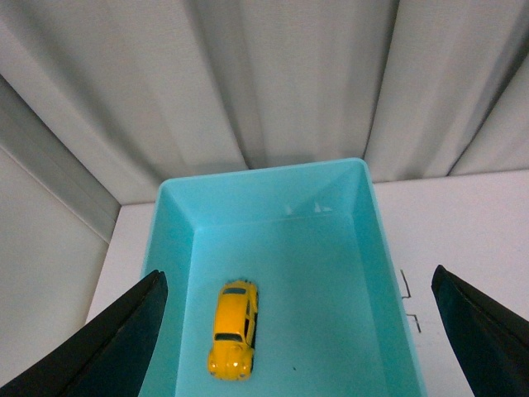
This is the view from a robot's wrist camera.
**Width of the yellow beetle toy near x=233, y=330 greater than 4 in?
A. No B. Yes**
A.

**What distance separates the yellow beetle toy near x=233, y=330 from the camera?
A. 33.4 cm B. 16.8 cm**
A.

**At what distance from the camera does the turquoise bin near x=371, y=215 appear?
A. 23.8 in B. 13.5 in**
B.

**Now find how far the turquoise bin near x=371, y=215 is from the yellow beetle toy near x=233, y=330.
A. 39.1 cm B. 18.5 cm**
B.

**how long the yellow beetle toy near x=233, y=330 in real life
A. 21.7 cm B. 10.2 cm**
B.

